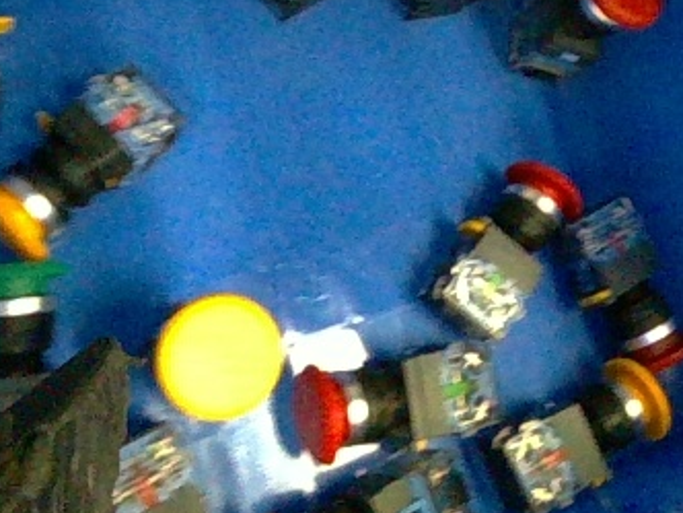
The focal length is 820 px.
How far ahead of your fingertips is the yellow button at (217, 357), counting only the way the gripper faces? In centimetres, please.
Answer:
Roughly 12.3 cm.
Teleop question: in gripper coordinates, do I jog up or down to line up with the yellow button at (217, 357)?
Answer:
Down.
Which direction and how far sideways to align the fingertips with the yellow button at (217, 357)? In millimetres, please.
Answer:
Left: 60 mm.
